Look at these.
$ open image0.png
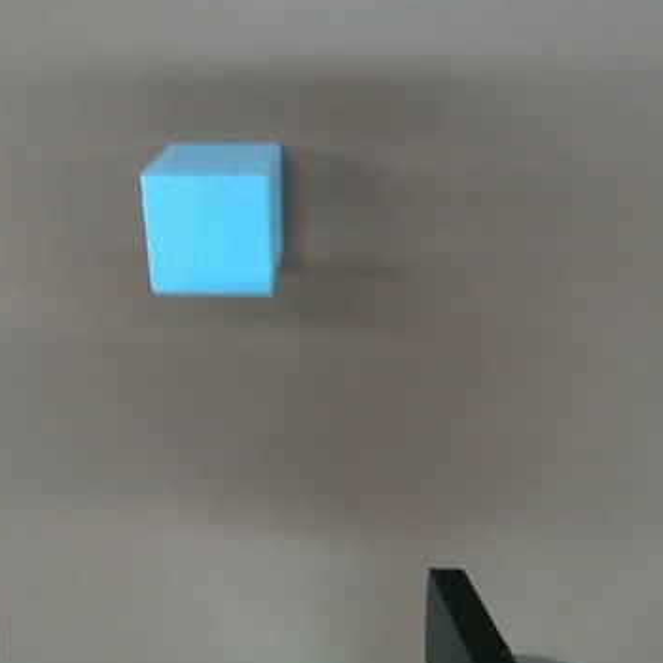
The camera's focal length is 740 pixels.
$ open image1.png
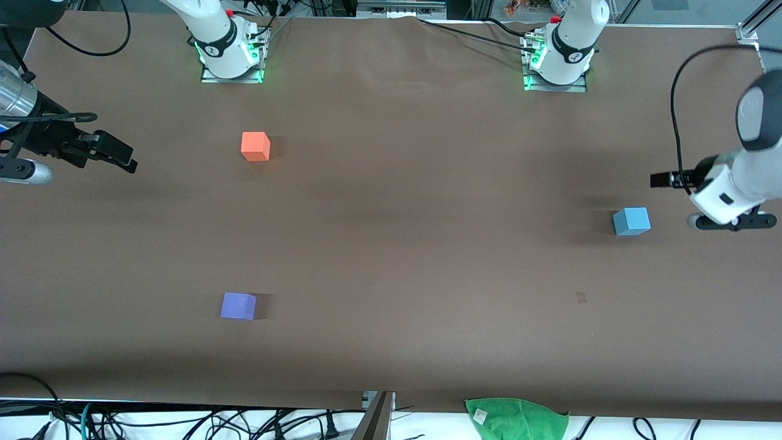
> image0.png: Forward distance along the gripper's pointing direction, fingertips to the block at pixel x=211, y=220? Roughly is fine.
Roughly 19 cm ahead of the tips.
